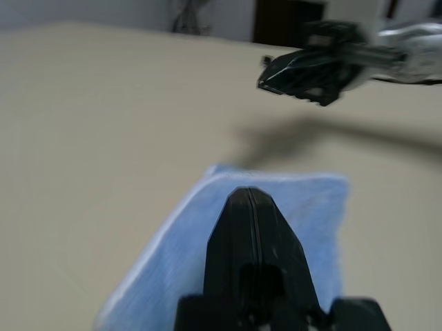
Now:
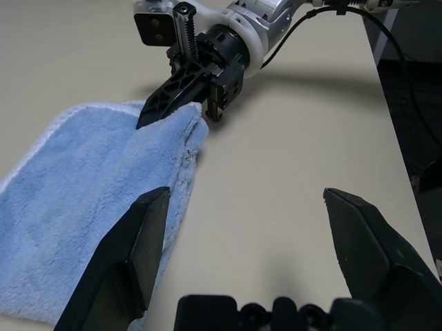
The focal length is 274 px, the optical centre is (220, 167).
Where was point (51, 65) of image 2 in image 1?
[107, 98]
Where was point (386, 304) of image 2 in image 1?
on the gripper
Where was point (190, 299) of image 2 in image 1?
on the gripper
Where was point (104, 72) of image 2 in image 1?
[162, 111]
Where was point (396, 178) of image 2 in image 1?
out of view
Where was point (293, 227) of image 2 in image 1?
out of view
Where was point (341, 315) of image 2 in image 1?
on the gripper
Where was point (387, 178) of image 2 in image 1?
out of view
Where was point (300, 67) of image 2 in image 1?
[381, 125]
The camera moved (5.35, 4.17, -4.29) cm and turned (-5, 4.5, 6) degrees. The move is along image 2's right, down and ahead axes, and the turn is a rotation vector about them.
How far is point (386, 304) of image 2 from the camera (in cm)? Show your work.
Same point in image 1: it moves with the camera, so can't triangulate
Estimated depth ≈ 7.7 cm
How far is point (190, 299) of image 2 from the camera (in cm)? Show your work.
Same point in image 1: it moves with the camera, so can't triangulate
Estimated depth ≈ 6.5 cm
